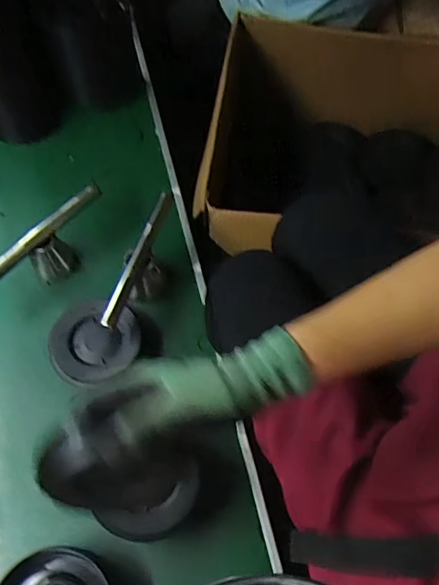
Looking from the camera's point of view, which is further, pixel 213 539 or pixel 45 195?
pixel 45 195

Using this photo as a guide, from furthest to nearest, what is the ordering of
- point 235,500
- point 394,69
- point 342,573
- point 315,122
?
point 315,122 > point 394,69 > point 235,500 > point 342,573

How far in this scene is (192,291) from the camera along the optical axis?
649 mm

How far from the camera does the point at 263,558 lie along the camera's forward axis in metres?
0.477

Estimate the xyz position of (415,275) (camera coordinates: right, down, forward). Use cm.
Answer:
(13.4, -0.6, 34.2)

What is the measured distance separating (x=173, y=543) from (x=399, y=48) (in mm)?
846

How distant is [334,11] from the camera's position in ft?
2.954

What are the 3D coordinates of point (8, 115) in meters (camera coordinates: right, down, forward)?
(-0.316, -0.247, 0.764)

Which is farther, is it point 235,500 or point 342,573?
point 235,500

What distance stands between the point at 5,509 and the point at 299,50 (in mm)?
840

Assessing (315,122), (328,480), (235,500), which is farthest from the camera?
(315,122)

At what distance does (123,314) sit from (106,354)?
5.3cm

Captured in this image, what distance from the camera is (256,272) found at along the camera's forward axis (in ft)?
2.010

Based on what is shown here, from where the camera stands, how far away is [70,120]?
0.790 meters

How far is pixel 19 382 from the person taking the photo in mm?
577

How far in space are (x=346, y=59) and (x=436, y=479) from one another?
74.1 cm

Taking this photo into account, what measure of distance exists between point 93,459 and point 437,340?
255mm

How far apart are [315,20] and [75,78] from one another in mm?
415

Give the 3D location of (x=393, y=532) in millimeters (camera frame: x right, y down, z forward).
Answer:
(149, 209, 384)

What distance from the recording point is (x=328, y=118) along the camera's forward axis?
1.012 m

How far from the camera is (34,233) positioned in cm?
61.5

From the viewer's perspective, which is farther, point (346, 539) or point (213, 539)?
point (213, 539)

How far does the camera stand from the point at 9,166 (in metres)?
0.749
